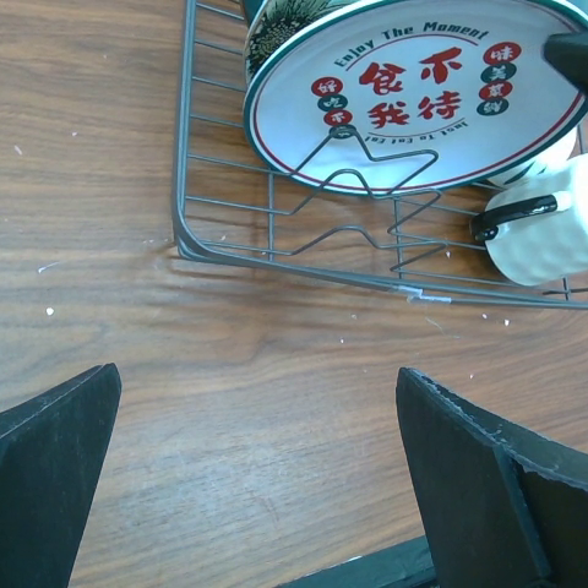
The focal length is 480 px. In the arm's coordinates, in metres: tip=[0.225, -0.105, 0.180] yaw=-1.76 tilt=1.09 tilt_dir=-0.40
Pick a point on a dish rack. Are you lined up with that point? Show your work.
Dish rack: pixel (240, 213)
Where the gripper would land, going straight down: (164, 386)
Gap right in the image: about 0.047 m
Gap up in the image: about 0.124 m
Image right, in the arm's axes = (cos(yaw), sin(yaw)) = (cos(-1.76), sin(-1.76)) = (-0.188, -0.982)
Image up, in the arm's axes = (-sin(yaw), cos(yaw)) = (0.982, -0.188)
Move = gap right * image right + gap up * image up = 0.047 * (-0.188, -0.982) + 0.124 * (0.982, -0.188) = (0.113, -0.069) m
New position = tip + move = (0.225, -0.105) + (0.113, -0.069) = (0.338, -0.174) m
Length of the move = sqrt(0.113^2 + (-0.069)^2) = 0.132 m
Lined up (within 0.02 m)? 0.132 >= 0.02, so no
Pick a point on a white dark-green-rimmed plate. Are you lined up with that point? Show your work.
White dark-green-rimmed plate: pixel (447, 79)
Where the gripper would land, going straight down: (164, 386)
Gap right in the image: about 0.128 m
Gap up in the image: about 0.171 m
Image right, in the arm's axes = (cos(yaw), sin(yaw)) = (cos(-1.76), sin(-1.76)) = (-0.188, -0.982)
Image up, in the arm's axes = (-sin(yaw), cos(yaw)) = (0.982, -0.188)
Move = gap right * image right + gap up * image up = 0.128 * (-0.188, -0.982) + 0.171 * (0.982, -0.188) = (0.144, -0.158) m
New position = tip + move = (0.225, -0.105) + (0.144, -0.158) = (0.369, -0.263) m
Length of the move = sqrt(0.144^2 + (-0.158)^2) = 0.214 m
Lined up (within 0.02 m)? 0.214 >= 0.02, so no
